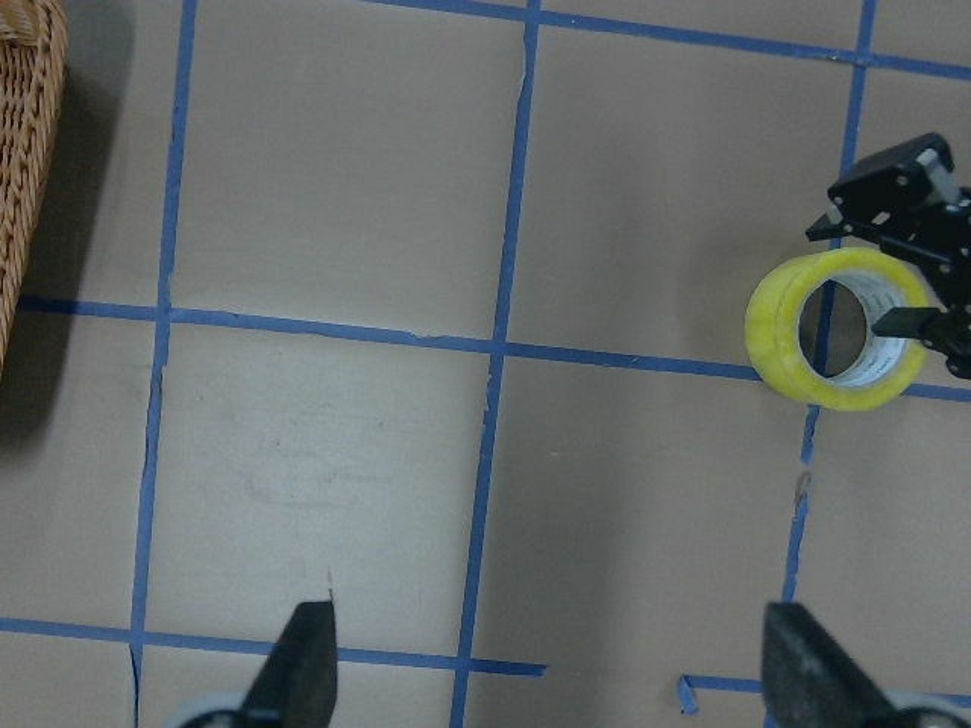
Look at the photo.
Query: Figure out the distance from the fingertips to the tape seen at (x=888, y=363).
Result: It's 0.430 meters.
